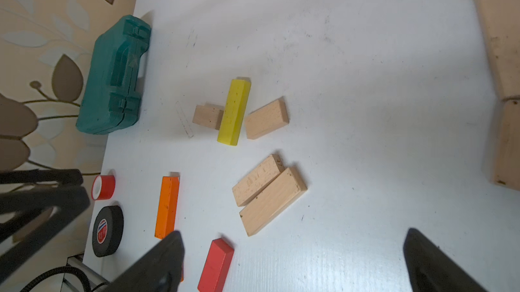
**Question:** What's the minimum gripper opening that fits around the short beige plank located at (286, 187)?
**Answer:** The short beige plank located at (286, 187): about 3.1 cm.

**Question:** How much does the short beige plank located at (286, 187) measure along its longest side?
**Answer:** Approximately 9.0 cm.

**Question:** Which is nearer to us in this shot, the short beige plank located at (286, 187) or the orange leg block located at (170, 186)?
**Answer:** The short beige plank is closer.

